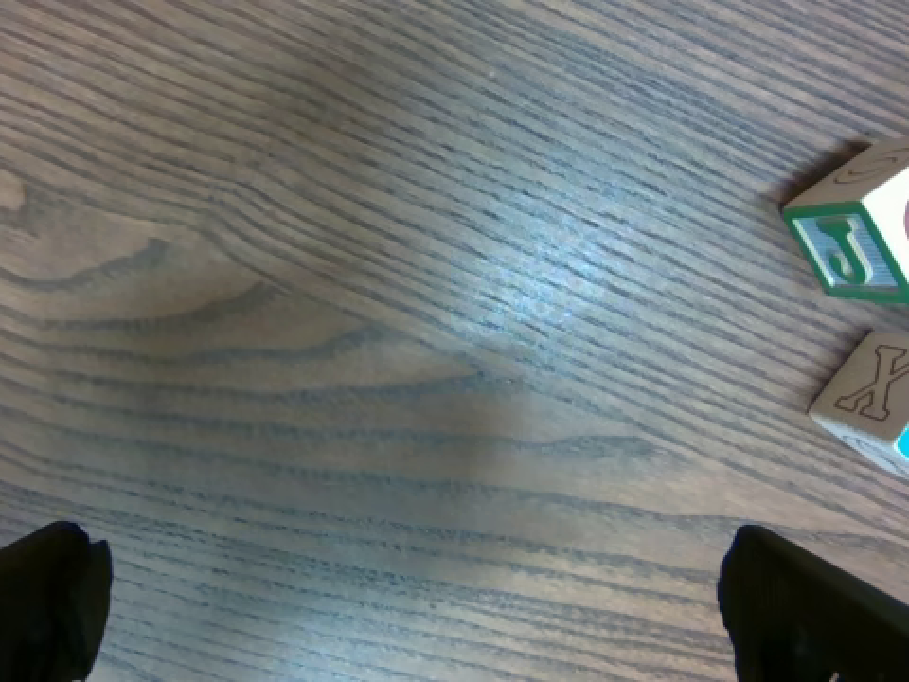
In the gripper's forward direction, the gap from the tips to the cube seen at [892, 224] measures 6.4 cm.
In the photo, the cube seen at [892, 224] is found to the right of the gripper.
